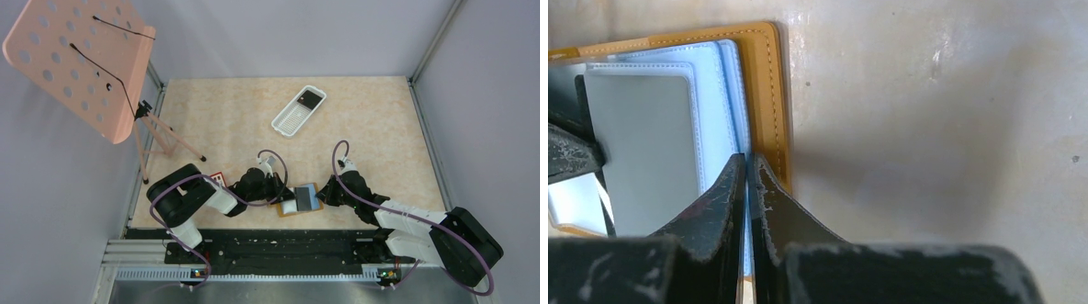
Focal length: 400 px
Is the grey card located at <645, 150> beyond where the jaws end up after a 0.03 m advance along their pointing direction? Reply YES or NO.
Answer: NO
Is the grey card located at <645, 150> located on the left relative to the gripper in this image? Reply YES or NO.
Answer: YES
